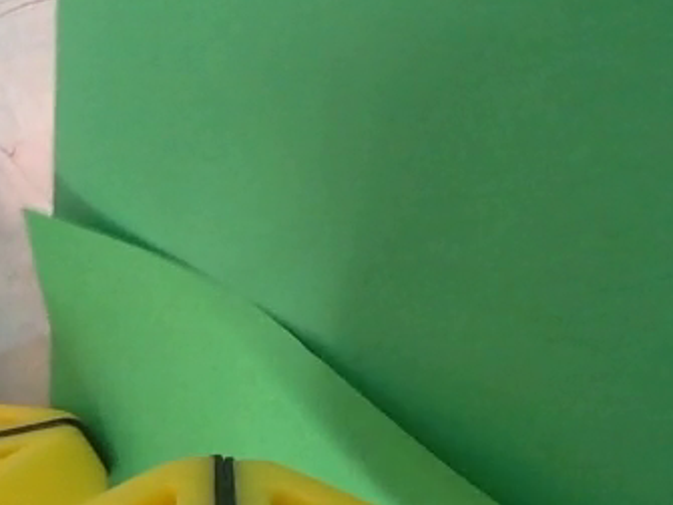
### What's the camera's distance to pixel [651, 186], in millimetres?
73 mm

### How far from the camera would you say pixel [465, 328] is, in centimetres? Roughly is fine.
9 cm

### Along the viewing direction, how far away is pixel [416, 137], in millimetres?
85 mm

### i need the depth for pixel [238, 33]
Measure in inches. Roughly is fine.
4 in

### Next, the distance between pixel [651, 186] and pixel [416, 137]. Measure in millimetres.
23 mm

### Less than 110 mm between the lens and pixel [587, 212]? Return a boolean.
true

